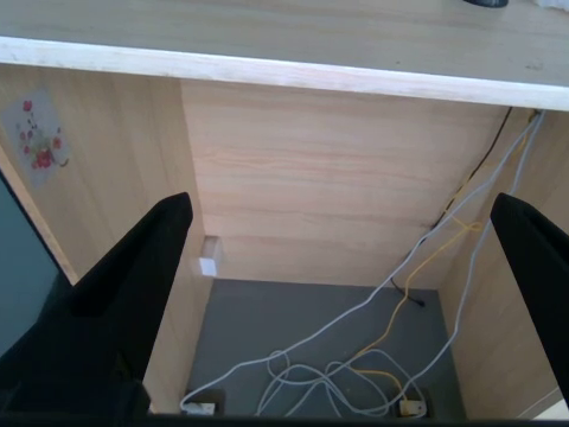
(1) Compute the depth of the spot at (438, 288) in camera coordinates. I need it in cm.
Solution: 123.9
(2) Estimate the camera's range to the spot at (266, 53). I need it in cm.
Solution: 25.6
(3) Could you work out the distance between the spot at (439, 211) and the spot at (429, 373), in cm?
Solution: 46.3
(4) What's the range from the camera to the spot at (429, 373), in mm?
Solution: 1085
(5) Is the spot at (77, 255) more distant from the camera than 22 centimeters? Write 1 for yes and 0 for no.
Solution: 1
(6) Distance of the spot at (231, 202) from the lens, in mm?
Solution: 1046
